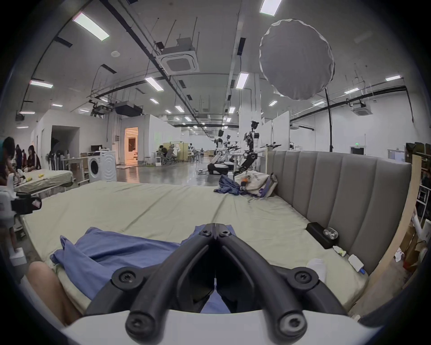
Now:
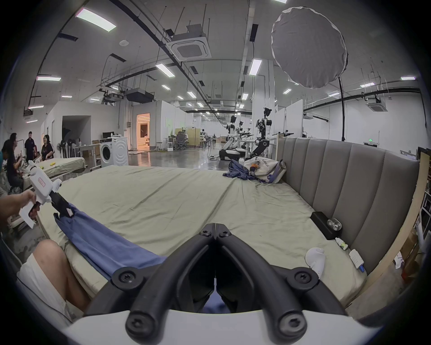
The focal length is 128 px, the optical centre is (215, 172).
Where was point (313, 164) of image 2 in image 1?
[305, 176]
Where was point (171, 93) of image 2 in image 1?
[159, 107]
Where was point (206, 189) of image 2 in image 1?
[198, 206]
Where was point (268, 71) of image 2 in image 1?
[254, 84]
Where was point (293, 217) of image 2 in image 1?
[289, 231]
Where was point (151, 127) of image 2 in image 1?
[139, 141]
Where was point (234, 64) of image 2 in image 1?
[221, 78]
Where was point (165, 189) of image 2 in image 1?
[156, 208]
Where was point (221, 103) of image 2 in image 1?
[209, 117]
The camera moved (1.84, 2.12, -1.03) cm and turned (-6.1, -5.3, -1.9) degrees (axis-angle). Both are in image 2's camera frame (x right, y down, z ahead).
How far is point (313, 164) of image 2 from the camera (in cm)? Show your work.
Match in image 1: (305, 176)
Lens distortion: too large to triangulate
Depth by eye ~ 54.1 cm
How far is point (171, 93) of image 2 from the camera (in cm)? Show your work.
Match in image 1: (159, 107)
Lens distortion: too large to triangulate
Depth by eye ~ 686.5 cm
